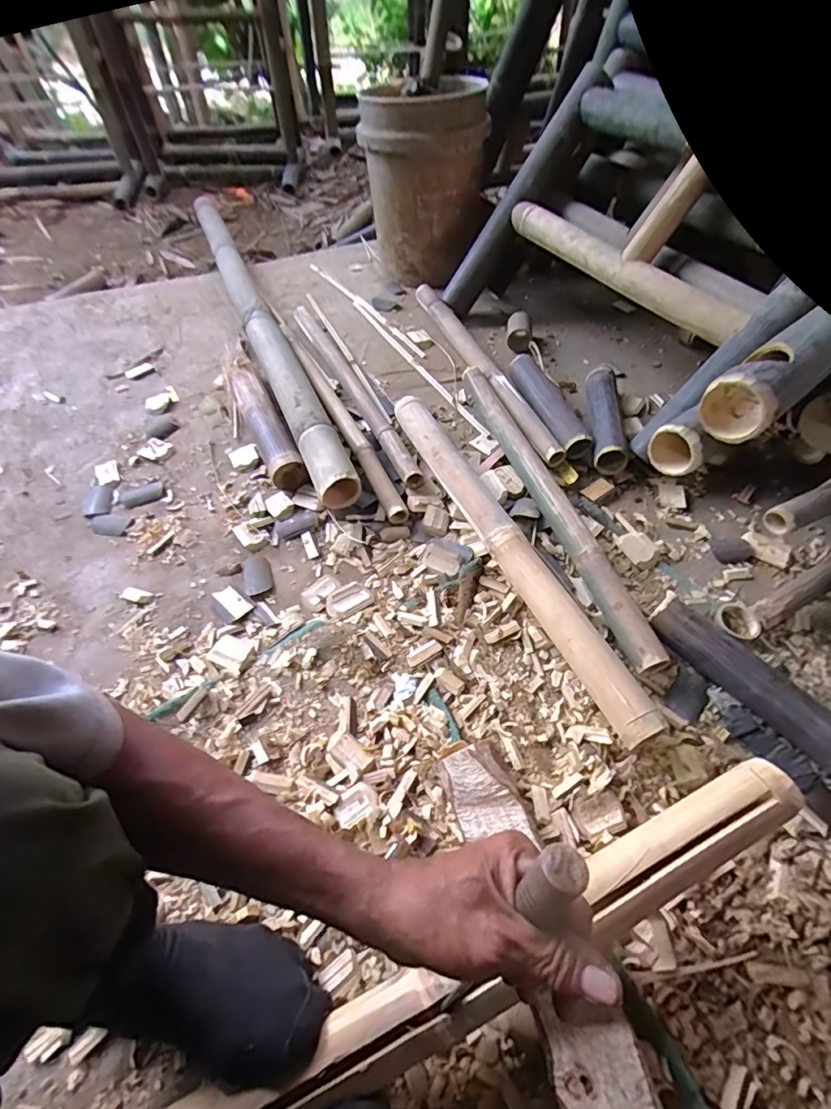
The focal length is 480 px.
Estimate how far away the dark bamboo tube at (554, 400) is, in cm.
90.6
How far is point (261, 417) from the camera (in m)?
0.877
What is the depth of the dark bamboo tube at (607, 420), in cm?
88.7
